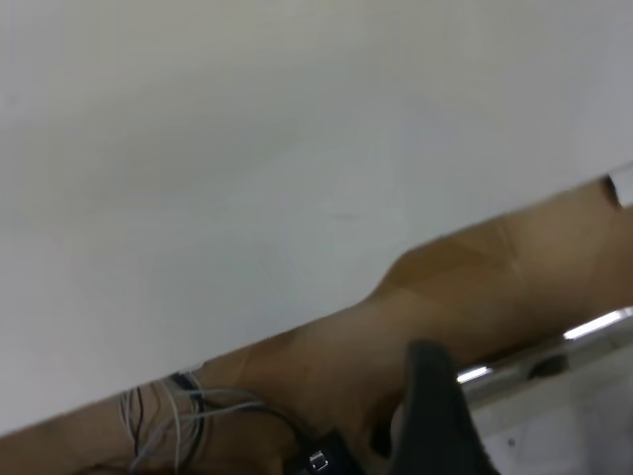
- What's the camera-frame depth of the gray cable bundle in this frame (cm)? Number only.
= 130.6
